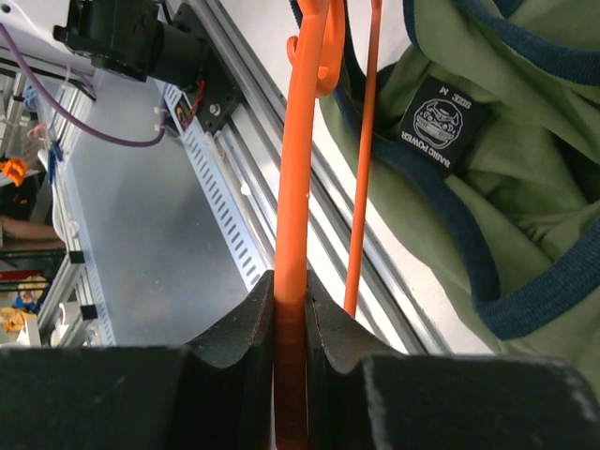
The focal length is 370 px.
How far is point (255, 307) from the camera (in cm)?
10.3
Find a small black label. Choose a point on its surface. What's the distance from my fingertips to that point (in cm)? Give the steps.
Where the fingertips would meet: pixel (290, 278), depth: about 14.9 cm
Small black label: pixel (442, 119), depth: about 20.1 cm
Ahead = object depth - fingertip depth = 20.1 - 14.9 = 5.2 cm
Right of the fingertips: about 8.2 cm
Down from the fingertips: about -8.0 cm
Total distance = sqrt(ahead^2 + right^2 + down^2) = sqrt(5.2^2 + 8.2^2 + (-8.0)^2) = 12.6 cm
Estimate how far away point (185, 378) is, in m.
0.04
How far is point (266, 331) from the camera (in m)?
0.09
